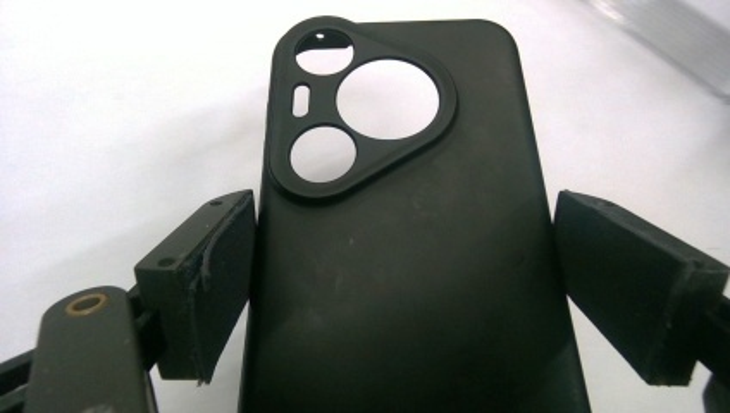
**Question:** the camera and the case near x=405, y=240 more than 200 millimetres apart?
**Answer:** no

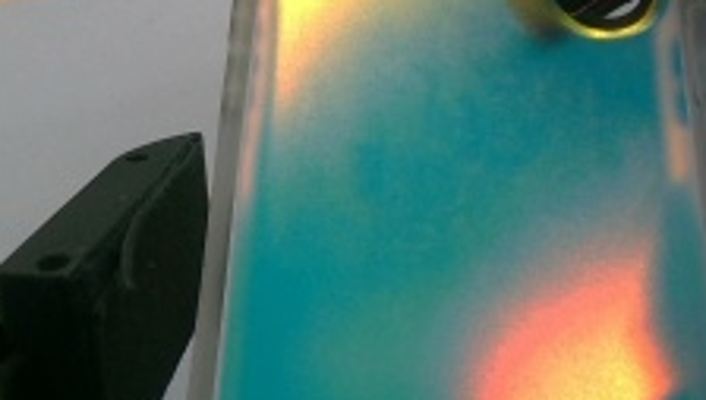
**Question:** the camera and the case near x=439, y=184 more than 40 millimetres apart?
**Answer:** yes

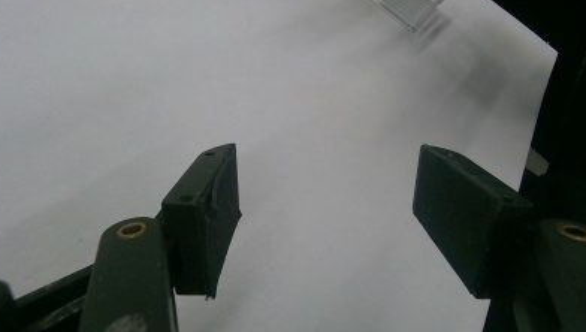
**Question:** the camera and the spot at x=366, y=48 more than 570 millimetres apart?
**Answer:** no

